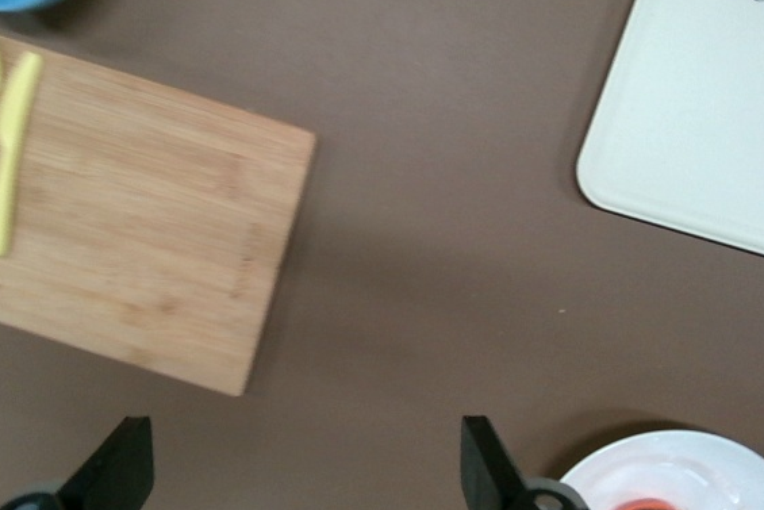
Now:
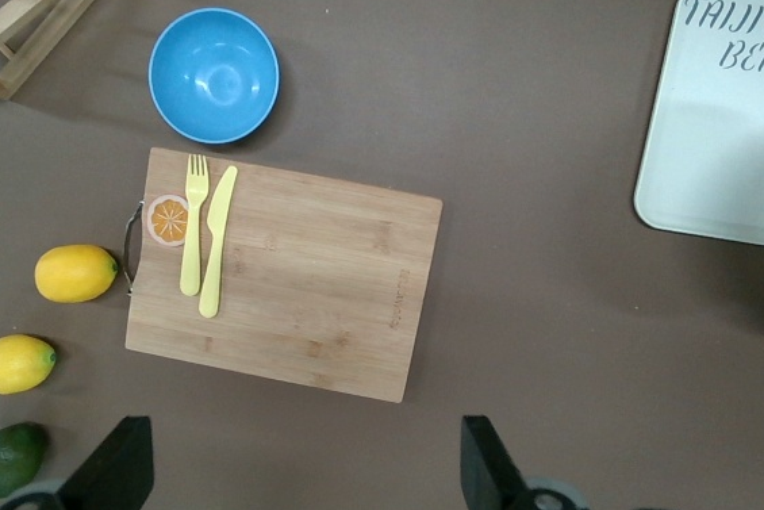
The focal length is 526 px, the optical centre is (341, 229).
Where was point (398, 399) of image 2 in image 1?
[236, 392]
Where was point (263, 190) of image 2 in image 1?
[74, 92]
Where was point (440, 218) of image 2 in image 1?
[311, 159]
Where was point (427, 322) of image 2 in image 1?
[285, 297]
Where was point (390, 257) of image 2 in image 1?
[238, 204]
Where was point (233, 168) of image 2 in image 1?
[34, 56]
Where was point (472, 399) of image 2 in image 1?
[334, 402]
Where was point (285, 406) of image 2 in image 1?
[94, 383]
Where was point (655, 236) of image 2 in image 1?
[598, 218]
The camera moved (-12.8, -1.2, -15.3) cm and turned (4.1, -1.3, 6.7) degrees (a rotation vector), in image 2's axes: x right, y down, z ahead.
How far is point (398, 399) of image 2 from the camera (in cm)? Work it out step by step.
In image 1: (236, 392)
Lens distortion: small
With the camera's turn undone = (236, 392) rotated by (-4.1, 1.3, -6.7) degrees = (268, 444)
Shift in x = 268 - 398 = -130 px
Pixels from centre = 268 - 341 = -73 px
Depth = (focal length · move right - pixels from centre · move ahead) / shift = (526 · (-12.8) - (-73) · (-15.3)) / (-130) = (-6732.8 - 1116.9) / (-130) = -7849.7 / (-130) = 60.4 cm
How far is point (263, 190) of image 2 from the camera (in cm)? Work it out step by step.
In image 1: (74, 92)
Lens distortion: small
With the camera's turn undone = (74, 92) rotated by (-4.1, 1.3, -6.7) degrees = (81, 163)
Shift in x = 81 - 263 = -182 px
Pixels from centre = 81 - 341 = -260 px
Depth = (focal length · move right - pixels from centre · move ahead) / shift = (526 · (-12.8) - (-260) · (-15.3)) / (-182) = (-6732.8 - 3978) / (-182) = -10710.8 / (-182) = 58.9 cm
